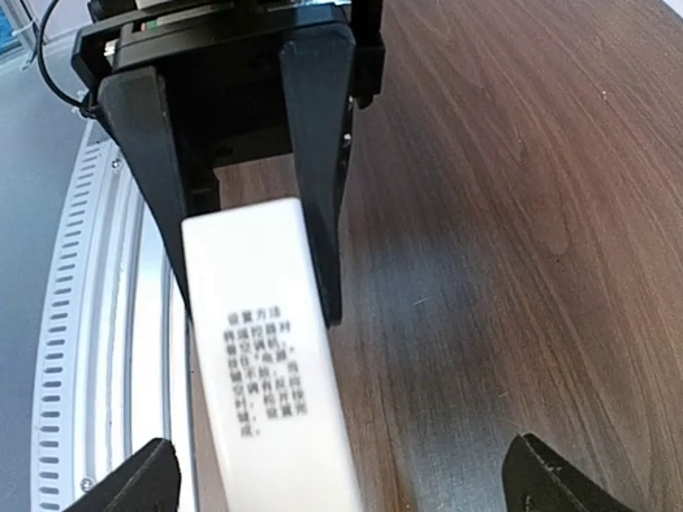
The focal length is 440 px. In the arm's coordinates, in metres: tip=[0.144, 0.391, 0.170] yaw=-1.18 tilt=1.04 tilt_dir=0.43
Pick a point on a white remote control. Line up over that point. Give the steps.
White remote control: pixel (262, 364)
Spot straight below the gripper: (342, 467)
Gap right in the image ~ -0.015 m
Gap up in the image ~ 0.019 m
Image right, in the arm's axes = (cos(yaw), sin(yaw)) = (cos(-1.18), sin(-1.18)) = (0.381, -0.925)
Image up, in the arm's axes = (-sin(yaw), cos(yaw)) = (0.925, 0.381)
Move = gap right * image right + gap up * image up = -0.015 * (0.381, -0.925) + 0.019 * (0.925, 0.381) = (0.012, 0.021) m
New position = tip + move = (0.144, 0.391) + (0.012, 0.021) = (0.156, 0.412) m
Distance to move = sqrt(0.012**2 + 0.021**2) = 0.024 m
Lined up before the move (within 0.02 m)? 0.024 >= 0.02, so no
